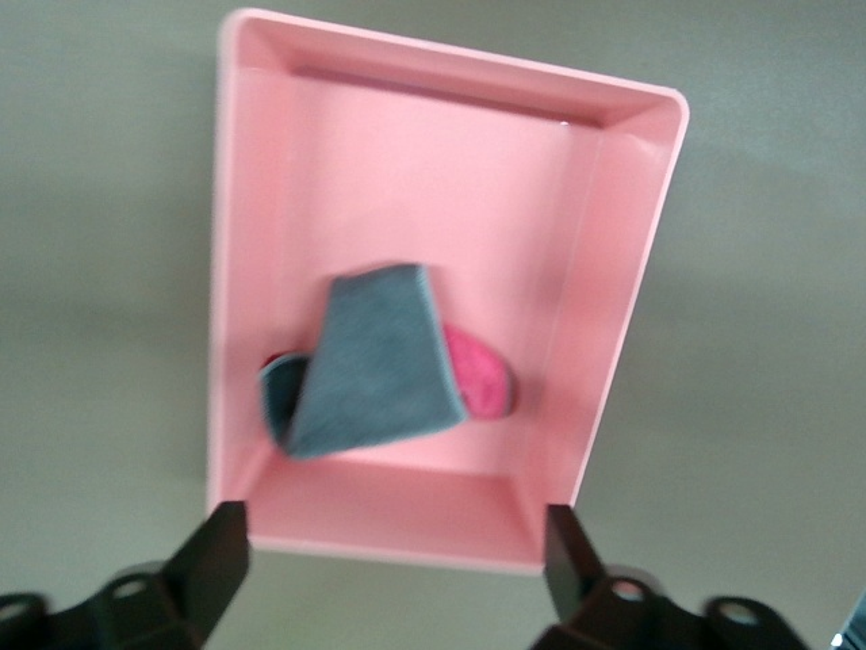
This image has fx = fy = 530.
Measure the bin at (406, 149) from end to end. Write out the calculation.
Actual size ≈ 32.5 cm
Opposite edges: (362, 556), (459, 48)
Apparent size = √((459 - 362)² + (556 - 48)²) = 517 px
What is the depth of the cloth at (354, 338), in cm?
40.6
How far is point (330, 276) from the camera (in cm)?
40.6
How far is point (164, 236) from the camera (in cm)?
38.5
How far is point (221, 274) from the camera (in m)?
0.294
